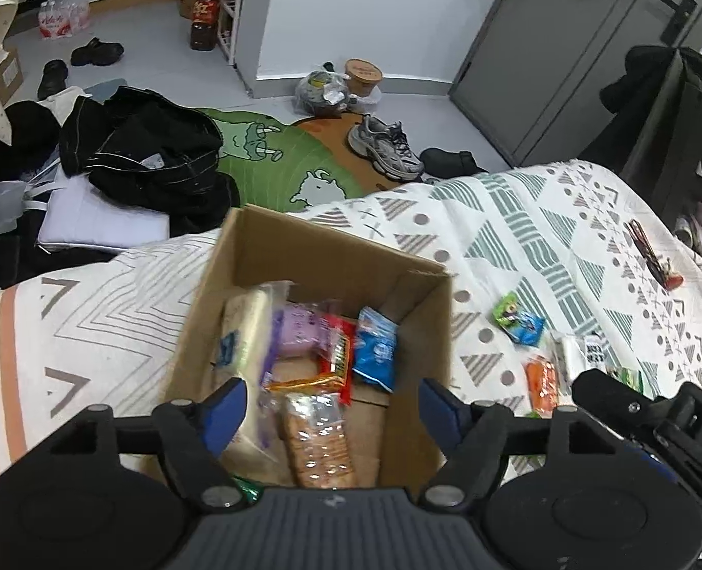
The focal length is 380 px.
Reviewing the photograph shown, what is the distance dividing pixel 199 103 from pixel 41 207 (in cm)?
66.5

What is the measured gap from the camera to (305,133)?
3.656ft

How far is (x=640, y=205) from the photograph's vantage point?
583mm

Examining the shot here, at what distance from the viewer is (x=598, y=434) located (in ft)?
0.243

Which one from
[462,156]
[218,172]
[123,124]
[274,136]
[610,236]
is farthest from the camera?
[462,156]

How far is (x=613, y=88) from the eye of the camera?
70.7 cm

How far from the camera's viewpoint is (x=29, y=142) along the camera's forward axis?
27.62 inches

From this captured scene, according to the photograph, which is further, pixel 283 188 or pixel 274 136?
pixel 274 136

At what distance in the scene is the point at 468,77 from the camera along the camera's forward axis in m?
1.443

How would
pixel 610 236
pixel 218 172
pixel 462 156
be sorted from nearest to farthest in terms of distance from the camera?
pixel 610 236 < pixel 218 172 < pixel 462 156

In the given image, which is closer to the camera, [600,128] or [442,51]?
[600,128]

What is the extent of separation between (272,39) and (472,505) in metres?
1.286

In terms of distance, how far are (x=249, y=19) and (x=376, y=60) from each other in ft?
1.623

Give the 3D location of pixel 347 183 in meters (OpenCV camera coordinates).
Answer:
(-0.009, -0.283, 1.039)

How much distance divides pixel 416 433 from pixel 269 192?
2.747ft

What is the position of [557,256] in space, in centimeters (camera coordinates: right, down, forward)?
(26.7, -3.8, 44.1)

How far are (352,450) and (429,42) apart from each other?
1.505 metres

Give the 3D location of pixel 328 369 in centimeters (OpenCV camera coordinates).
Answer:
(-1.6, 6.1, 27.3)

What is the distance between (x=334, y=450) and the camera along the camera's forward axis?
0.234 m

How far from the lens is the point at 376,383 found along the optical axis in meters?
0.272

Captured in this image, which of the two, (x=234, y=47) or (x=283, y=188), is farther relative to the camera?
(x=234, y=47)

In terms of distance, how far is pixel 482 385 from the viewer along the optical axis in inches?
12.47

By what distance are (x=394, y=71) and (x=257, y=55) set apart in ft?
1.849
